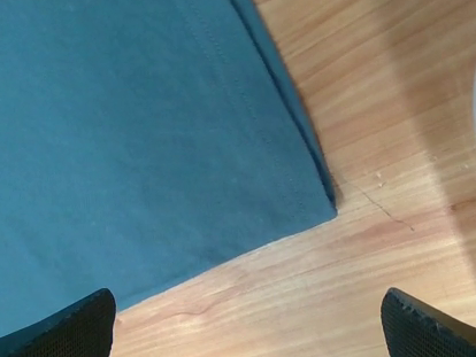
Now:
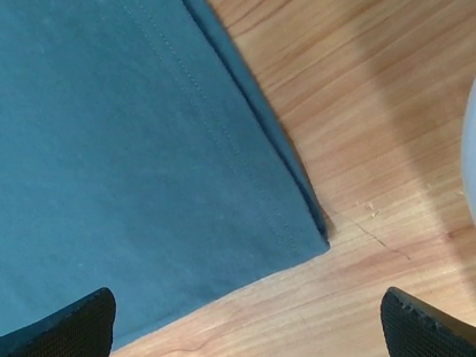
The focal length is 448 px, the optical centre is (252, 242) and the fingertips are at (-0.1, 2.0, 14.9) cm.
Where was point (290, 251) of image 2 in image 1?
[298, 217]
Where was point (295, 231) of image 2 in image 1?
[305, 197]
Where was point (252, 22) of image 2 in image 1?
out of view
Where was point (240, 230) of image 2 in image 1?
[251, 193]
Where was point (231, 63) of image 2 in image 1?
[254, 29]
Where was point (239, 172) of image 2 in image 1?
[254, 137]
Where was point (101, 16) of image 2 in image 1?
out of view
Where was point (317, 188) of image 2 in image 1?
[329, 157]
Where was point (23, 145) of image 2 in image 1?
[46, 101]
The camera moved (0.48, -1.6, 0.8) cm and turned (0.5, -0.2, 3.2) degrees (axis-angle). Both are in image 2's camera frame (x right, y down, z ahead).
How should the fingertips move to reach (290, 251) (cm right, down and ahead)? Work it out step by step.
Match in image 1: (298, 217)
Lens distortion: small
With the camera's turn undone = (298, 217) rotated by (-0.5, 0.2, -3.2) degrees = (298, 218)
Disparity in y = 218 - 251 = -33 px
Pixels from centre = 218 - 242 = -24 px
Depth = (focal length × move down - pixels from centre × move ahead) / disparity = (448 × (-1.6) - (-24) × 0.8) / (-33) = (-716.8 - (-19.2)) / (-33) = -697.6 / (-33) = 21.1 cm
Right of the camera = (x - centre x) × depth / focal length = (290 - 252) × 21.1 / 448 = 1.8 cm
Down from the camera = (y - centre y) × depth / focal length = (251 - 242) × 21.1 / 448 = 0.4 cm
From the fingertips = (right, down, depth) - fingertips = (1.8, 0.4, 21.1) - (-0.1, 2.0, 14.9) = (1.9, -1.6, 6.2) cm
Is that point where the fingertips would close? no
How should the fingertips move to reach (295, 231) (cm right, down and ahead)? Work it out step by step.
Match in image 1: (305, 197)
Lens distortion: small
With the camera's turn undone = (305, 197) rotated by (-0.5, 0.2, -3.2) degrees = (304, 198)
Disparity in y = 198 - 231 = -33 px
Pixels from centre = 198 - 242 = -44 px
Depth = (focal length × move down - pixels from centre × move ahead) / disparity = (448 × (-1.6) - (-44) × 0.8) / (-33) = (-716.8 - (-35.2)) / (-33) = -681.6 / (-33) = 20.7 cm
Right of the camera = (x - centre x) × depth / focal length = (295 - 252) × 20.7 / 448 = 2.0 cm
Down from the camera = (y - centre y) × depth / focal length = (231 - 242) × 20.7 / 448 = -0.5 cm
From the fingertips = (right, down, depth) - fingertips = (2.0, -0.5, 20.7) - (-0.1, 2.0, 14.9) = (2.1, -2.5, 5.8) cm
Is that point where the fingertips would close? no
